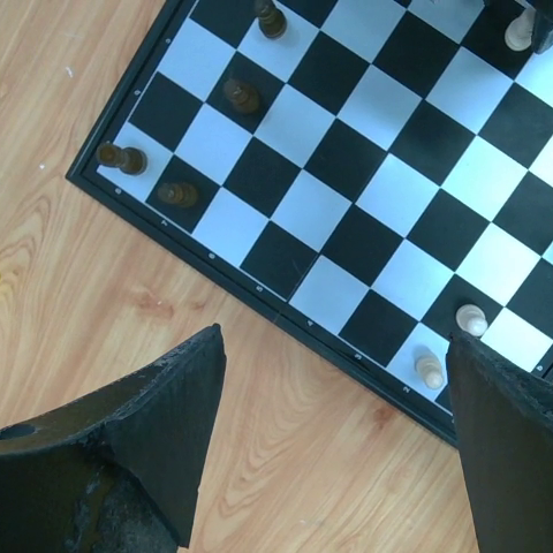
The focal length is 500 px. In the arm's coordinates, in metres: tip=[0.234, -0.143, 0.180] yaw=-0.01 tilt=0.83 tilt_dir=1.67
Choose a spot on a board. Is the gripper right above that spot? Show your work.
Board: at (433, 149)
Where the gripper would land: (366, 294)
Error right in the image: about 0.038 m
Error up in the image: about 0.084 m
Image right, in the arm's axes = (cos(yaw), sin(yaw)) = (cos(-0.01), sin(-0.01)) = (1.000, -0.010)
Image up, in the arm's axes = (-sin(yaw), cos(yaw)) = (0.010, 1.000)
Move = error right * image right + error up * image up = 0.038 * (1.000, -0.010) + 0.084 * (0.010, 1.000) = (0.039, 0.084) m
New position = tip + move = (0.234, -0.143) + (0.039, 0.084) = (0.273, -0.059) m
Distance to move = sqrt(0.039^2 + 0.084^2) = 0.093 m
Lined up (within 0.02 m)? 0.093 >= 0.02, so no
